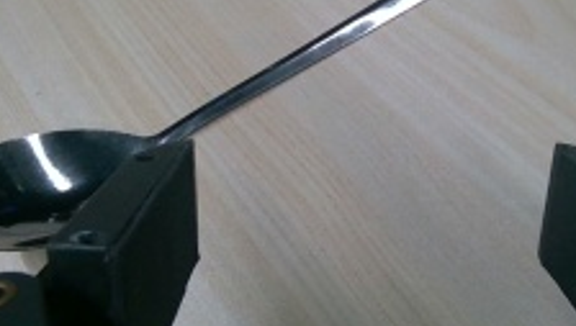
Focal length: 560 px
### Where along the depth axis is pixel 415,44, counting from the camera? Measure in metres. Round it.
It's roughly 0.17m from the lens.

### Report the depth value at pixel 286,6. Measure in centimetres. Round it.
18cm.

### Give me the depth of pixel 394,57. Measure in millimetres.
Roughly 166mm from the viewpoint.

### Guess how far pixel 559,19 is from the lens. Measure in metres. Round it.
It's about 0.17m away.

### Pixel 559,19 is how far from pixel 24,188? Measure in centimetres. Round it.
approx 16cm

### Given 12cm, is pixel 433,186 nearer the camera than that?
no

